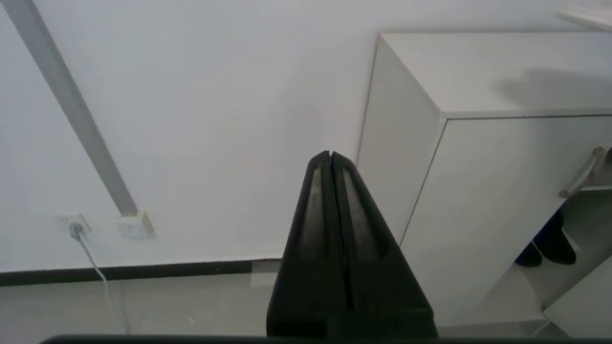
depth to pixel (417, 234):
50.6 cm
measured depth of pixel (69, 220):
85.4 cm
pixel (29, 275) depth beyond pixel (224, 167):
22.8 cm
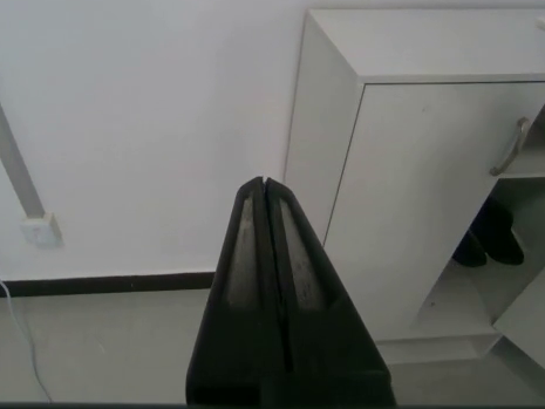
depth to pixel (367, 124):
49.0 cm
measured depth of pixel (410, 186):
58.6 cm
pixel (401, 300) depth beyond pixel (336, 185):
26.8 cm
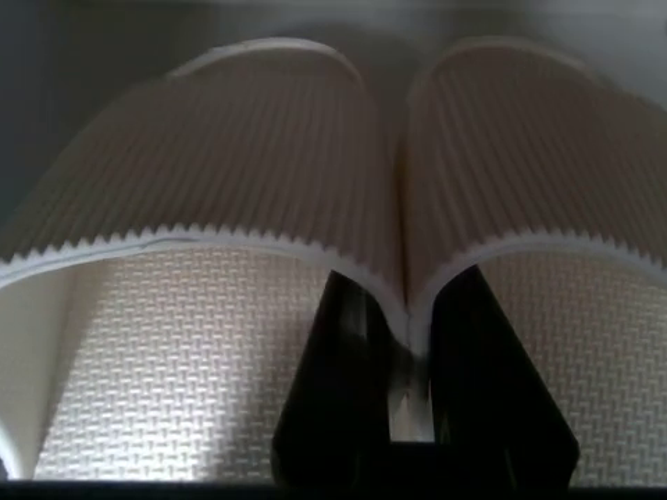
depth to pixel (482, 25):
21.8 cm
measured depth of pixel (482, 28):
21.5 cm
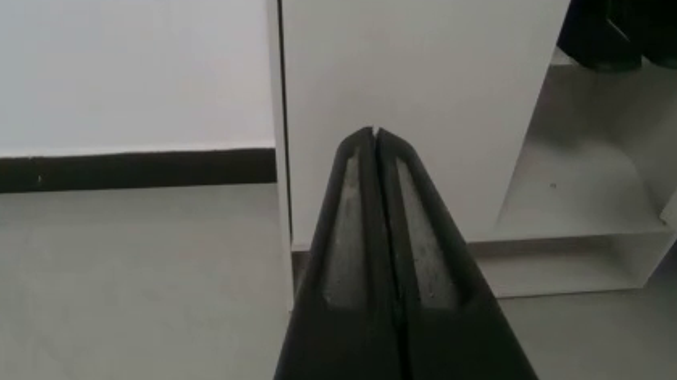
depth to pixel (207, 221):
86.7 cm
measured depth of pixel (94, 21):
71.7 cm
